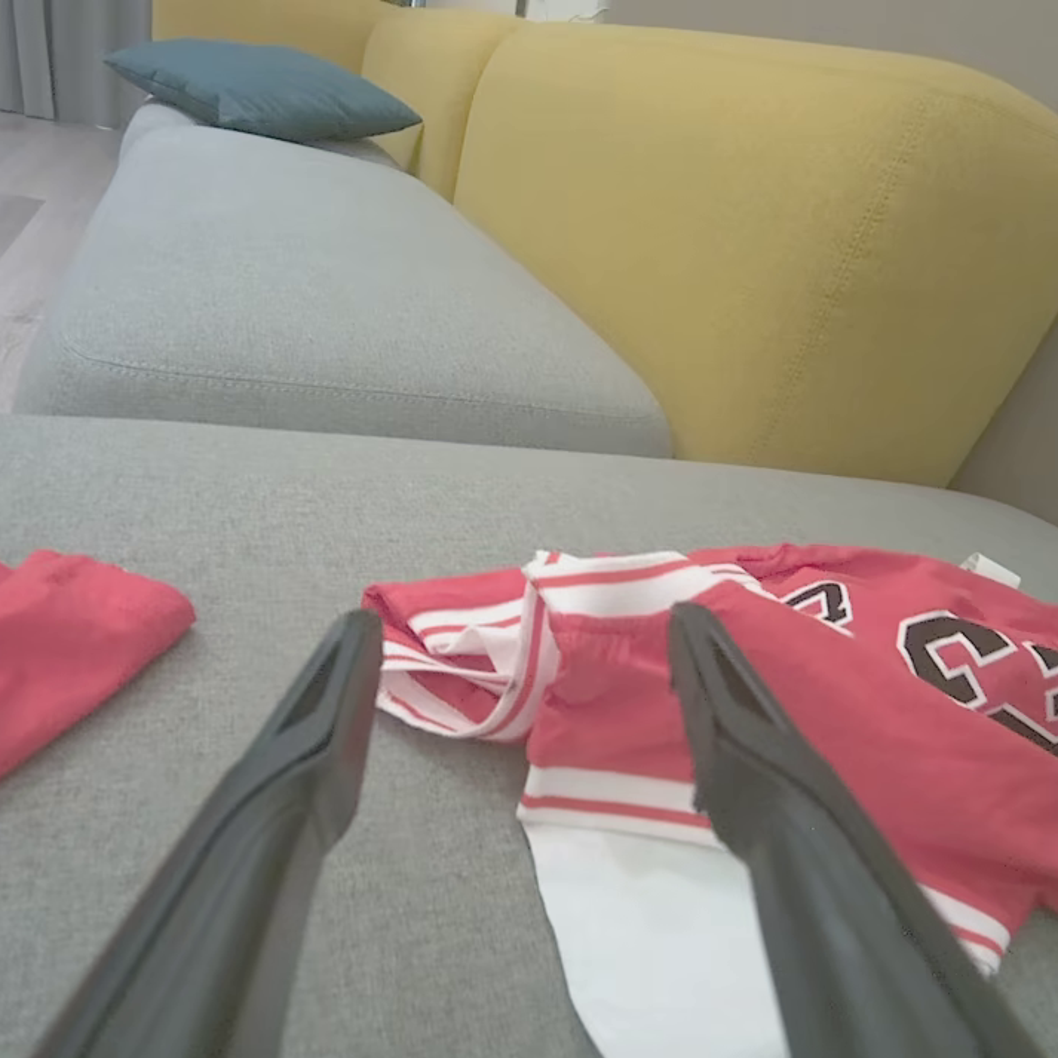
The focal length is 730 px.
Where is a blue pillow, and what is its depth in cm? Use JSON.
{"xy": [266, 91], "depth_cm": 138.0}
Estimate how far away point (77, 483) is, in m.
0.309
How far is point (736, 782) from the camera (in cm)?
8.0
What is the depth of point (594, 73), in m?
0.986
